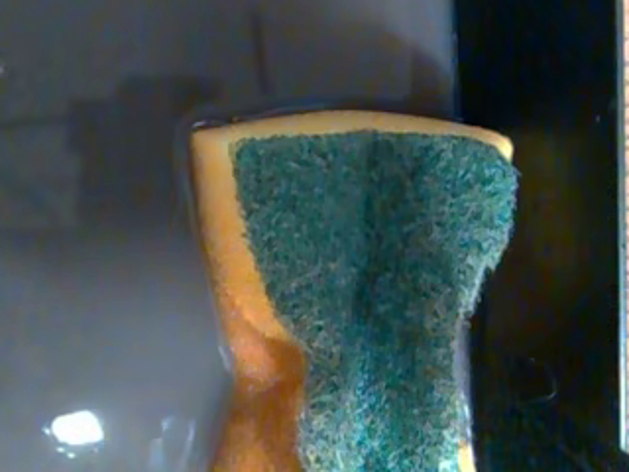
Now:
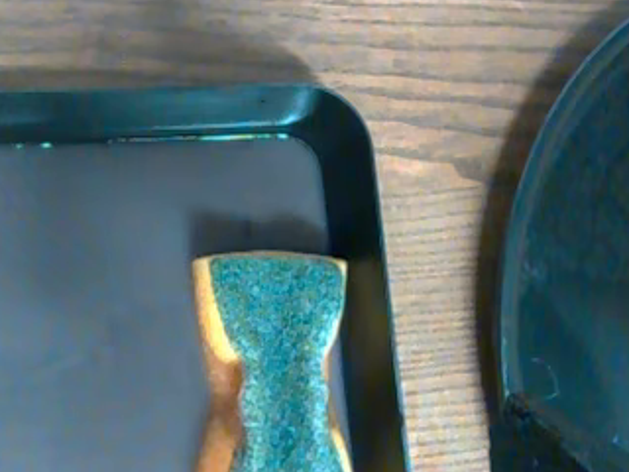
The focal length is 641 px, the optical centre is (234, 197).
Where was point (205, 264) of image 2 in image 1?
[223, 149]
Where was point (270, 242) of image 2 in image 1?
[343, 87]
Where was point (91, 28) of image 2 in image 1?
out of view
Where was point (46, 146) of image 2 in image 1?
out of view
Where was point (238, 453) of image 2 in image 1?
out of view
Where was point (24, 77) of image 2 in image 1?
out of view
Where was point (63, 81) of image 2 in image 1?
out of view
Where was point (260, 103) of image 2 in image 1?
out of view
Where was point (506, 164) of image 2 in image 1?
out of view
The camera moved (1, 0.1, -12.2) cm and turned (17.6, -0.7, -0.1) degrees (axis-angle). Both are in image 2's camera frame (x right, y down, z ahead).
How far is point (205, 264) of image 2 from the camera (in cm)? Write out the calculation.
Same point in image 1: (223, 149)
Lens distortion: small
Corrected for the turn = (223, 149) rotated by (-17.6, 0.7, 0.1) degrees = (231, 349)
Parallax in y = 349 - 264 = 85 px
Pixels from centre = 349 - 197 = 152 px
Depth = (focal length * move down - pixels from centre * move ahead) / parallax = (641 * 0.1 - 152 * (-12.2)) / 85 = (64.1 - (-1854.4)) / 85 = 1918.5 / 85 = 22.6 cm
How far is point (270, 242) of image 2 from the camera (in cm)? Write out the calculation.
Same point in image 1: (343, 87)
Lens distortion: small
Corrected for the turn = (343, 87) rotated by (-17.6, 0.7, 0.1) degrees = (351, 286)
Parallax in x = 351 - 270 = 81 px
Pixels from centre = 351 - 234 = 117 px
Depth = (focal length * move right - pixels from centre * move ahead) / parallax = (641 * 1 - 117 * (-12.2)) / 81 = (641 - (-1427.4)) / 81 = 2068.4 / 81 = 25.5 cm
